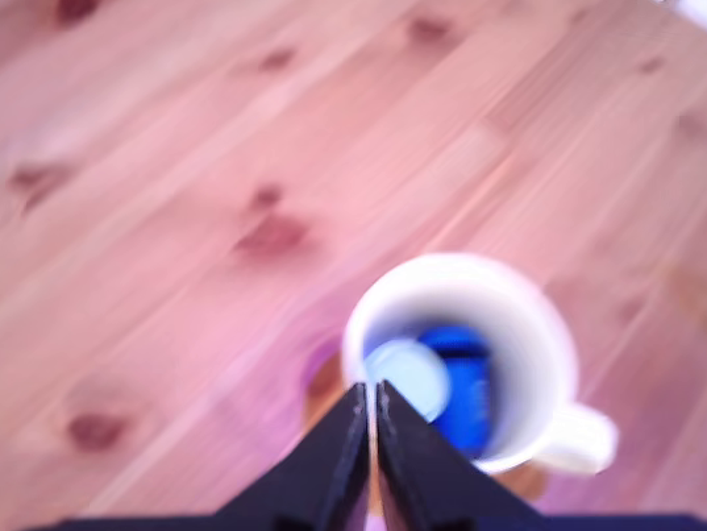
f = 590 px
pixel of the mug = x=529, y=343
